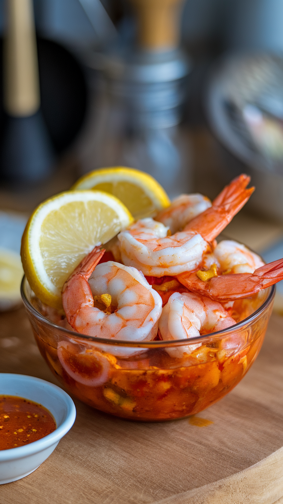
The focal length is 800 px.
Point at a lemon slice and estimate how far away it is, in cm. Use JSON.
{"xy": [67, 237], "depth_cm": 43.5}
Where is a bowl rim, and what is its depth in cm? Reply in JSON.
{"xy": [150, 343], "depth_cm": 36.8}
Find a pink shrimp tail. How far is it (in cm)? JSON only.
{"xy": [80, 285], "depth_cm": 39.1}
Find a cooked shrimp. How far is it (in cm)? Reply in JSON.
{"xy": [183, 243], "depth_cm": 40.1}
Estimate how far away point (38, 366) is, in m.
0.469
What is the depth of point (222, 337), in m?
0.380
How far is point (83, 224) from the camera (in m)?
0.440
